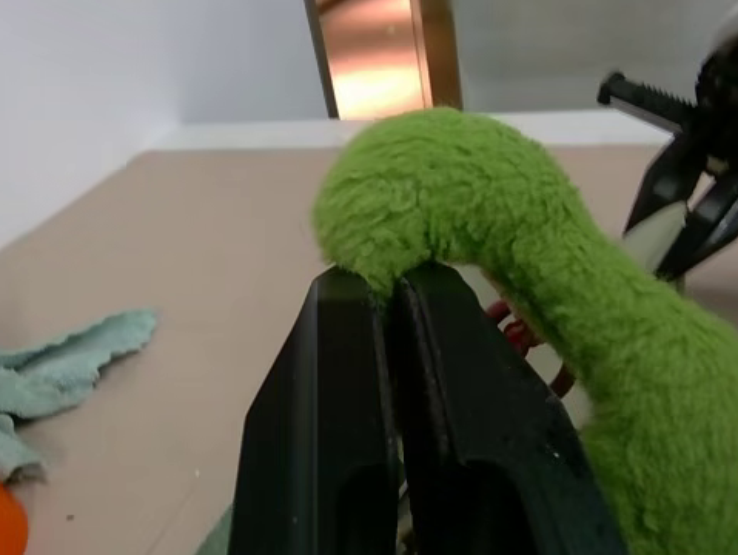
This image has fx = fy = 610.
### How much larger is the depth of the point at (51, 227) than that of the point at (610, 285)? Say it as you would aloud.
fifty-six centimetres

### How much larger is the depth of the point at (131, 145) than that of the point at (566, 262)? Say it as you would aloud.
seventy centimetres

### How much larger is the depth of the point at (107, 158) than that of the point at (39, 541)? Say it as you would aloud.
forty-four centimetres

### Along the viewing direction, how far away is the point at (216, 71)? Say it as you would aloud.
ninety-four centimetres

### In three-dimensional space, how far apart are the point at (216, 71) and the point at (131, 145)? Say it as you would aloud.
twenty-three centimetres

